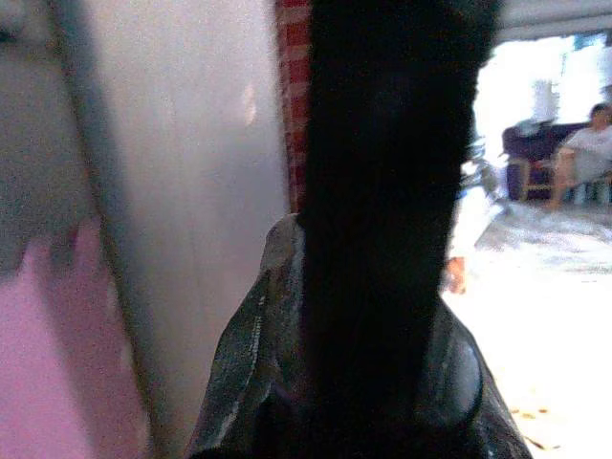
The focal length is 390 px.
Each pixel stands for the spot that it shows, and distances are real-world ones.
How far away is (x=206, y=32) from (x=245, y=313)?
0.608 meters

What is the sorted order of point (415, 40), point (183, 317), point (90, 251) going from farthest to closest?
point (183, 317) → point (90, 251) → point (415, 40)

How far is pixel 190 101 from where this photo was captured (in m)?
0.615

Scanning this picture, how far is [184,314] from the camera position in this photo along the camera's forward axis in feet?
2.462

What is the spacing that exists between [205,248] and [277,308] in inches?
26.19

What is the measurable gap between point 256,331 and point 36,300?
504mm

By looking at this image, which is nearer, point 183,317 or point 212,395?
point 212,395

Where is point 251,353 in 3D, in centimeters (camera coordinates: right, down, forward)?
(-0.9, 2.0, 6.1)

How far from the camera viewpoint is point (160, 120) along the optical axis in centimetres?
63.5

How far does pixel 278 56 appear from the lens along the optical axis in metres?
0.559

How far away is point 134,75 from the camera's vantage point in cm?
61.9

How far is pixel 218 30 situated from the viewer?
1.871 ft

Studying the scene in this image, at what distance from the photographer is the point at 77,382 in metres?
0.507

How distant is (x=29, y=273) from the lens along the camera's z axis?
1.473 ft

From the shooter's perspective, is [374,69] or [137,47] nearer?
[374,69]

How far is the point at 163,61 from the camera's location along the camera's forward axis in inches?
23.72

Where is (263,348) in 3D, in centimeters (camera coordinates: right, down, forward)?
(-0.7, 1.9, 6.0)

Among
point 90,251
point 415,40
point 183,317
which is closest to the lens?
point 415,40

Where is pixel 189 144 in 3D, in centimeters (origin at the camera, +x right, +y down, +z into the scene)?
(-19.5, -13.6, 64.0)

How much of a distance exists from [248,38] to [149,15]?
159 mm

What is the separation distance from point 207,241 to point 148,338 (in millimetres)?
256

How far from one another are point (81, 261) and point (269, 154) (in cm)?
30.7

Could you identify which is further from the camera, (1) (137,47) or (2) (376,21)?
(1) (137,47)
